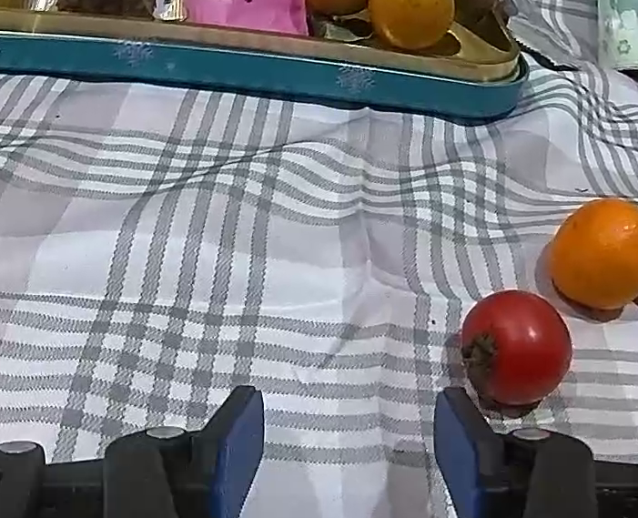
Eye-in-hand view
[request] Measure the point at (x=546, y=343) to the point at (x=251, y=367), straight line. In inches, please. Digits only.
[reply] 3.3
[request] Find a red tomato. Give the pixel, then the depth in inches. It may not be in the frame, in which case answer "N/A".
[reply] (x=518, y=348), 7.2 in
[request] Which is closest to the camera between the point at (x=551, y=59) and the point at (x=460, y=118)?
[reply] point at (x=460, y=118)
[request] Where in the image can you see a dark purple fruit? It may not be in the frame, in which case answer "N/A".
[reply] N/A
